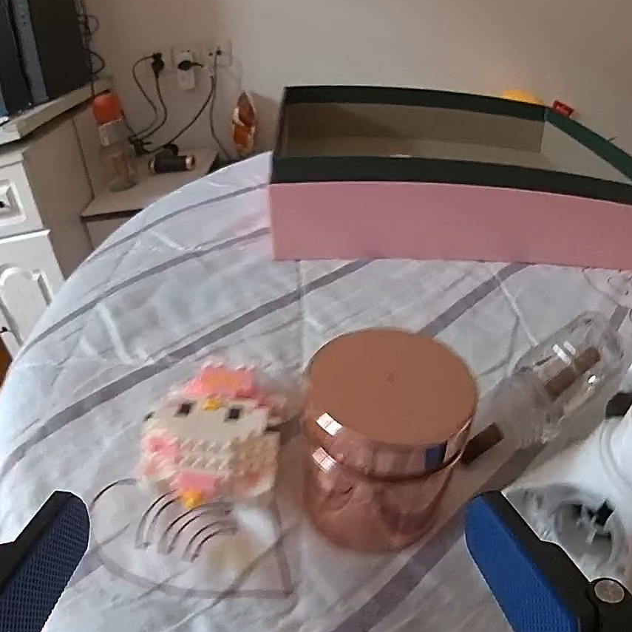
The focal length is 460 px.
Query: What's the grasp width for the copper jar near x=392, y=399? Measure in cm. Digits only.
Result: 3.9
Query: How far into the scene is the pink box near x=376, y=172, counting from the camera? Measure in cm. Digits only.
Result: 21.2
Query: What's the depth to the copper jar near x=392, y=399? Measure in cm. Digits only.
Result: 10.6
